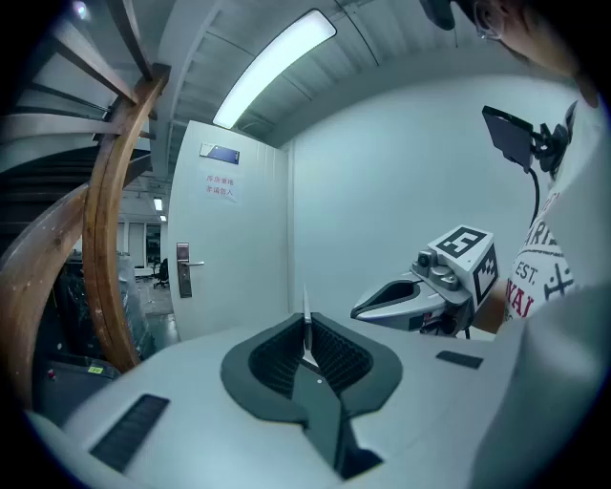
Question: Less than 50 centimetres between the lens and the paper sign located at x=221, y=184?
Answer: No.

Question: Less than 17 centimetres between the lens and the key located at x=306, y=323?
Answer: Yes.

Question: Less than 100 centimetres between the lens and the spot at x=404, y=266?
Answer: Yes.

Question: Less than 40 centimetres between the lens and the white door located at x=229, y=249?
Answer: No.

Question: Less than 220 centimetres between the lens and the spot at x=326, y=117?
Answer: Yes.

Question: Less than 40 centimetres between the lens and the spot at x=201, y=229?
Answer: No.

